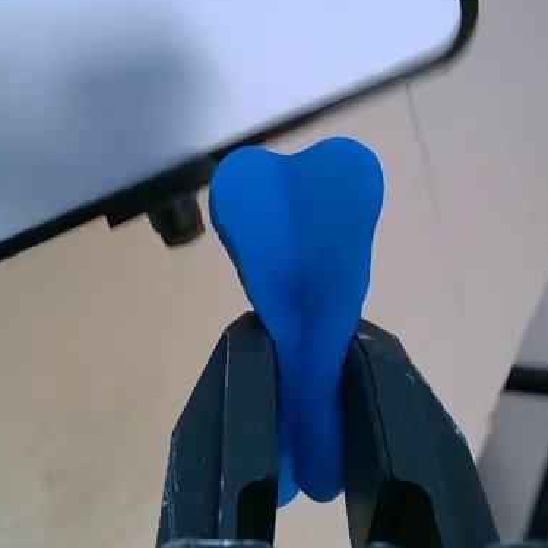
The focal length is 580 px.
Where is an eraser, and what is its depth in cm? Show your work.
Location: (298, 279)
Edges: (293, 154), (325, 501)
Apparent size = √((325 − 293)² + (501 − 154)²) = 348 px
True size ≈ 6.5 cm
Depth = focal length × true size ÷ apparent size = 580 × 6.5 ÷ 348 = 10.8 cm
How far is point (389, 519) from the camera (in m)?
0.081
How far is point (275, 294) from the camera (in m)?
0.105
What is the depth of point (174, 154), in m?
0.167
